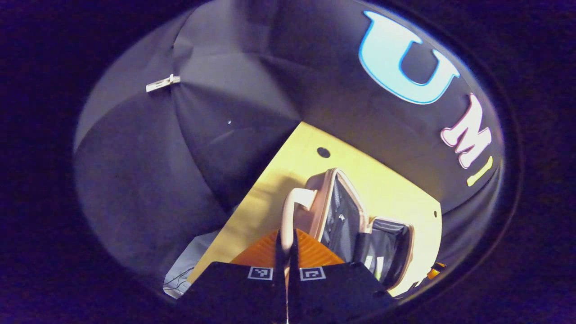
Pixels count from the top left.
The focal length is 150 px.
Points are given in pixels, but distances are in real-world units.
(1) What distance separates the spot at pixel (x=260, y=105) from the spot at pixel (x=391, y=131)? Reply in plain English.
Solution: About 45.1 centimetres, straight-line.
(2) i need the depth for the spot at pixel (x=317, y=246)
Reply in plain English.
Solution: It's roughly 9.9 centimetres from the lens.
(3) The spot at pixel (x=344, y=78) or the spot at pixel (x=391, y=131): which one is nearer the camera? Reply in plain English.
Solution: The spot at pixel (x=344, y=78), I think.
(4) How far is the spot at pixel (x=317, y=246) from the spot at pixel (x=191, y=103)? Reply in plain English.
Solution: Just about 47.5 centimetres.
